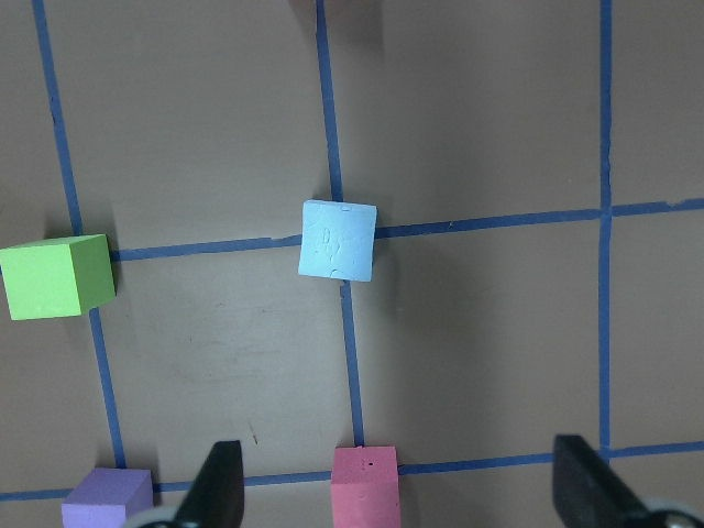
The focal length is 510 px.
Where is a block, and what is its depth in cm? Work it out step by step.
Position in the image: (57, 277)
Edge pixels: (51, 240), (64, 316)
Span in the image = √((64 − 51)² + (316 − 240)²) = 77 px
Real span ≈ 6.2 cm
Distance = focal length × real span / span in the image = 510 × 6.2 / 77 = 41.1 cm
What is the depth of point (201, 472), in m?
0.13
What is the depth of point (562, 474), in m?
0.14
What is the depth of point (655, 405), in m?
0.49
